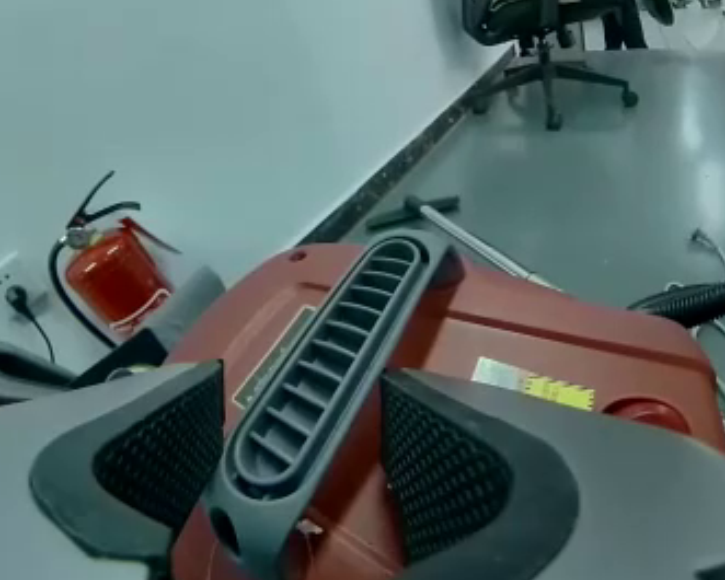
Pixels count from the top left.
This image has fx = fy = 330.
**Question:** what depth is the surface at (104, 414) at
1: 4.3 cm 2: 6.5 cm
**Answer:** 2

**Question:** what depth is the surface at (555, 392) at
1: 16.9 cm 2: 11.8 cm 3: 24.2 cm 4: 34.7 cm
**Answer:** 2

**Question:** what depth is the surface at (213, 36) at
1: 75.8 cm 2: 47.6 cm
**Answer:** 2

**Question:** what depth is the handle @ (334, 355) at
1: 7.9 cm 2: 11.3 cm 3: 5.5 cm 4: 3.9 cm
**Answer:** 2

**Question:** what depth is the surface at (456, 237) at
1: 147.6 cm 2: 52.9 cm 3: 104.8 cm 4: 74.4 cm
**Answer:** 4

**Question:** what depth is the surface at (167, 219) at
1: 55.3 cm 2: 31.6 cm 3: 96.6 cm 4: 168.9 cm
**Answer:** 1

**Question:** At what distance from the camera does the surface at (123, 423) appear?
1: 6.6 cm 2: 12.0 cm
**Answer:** 1

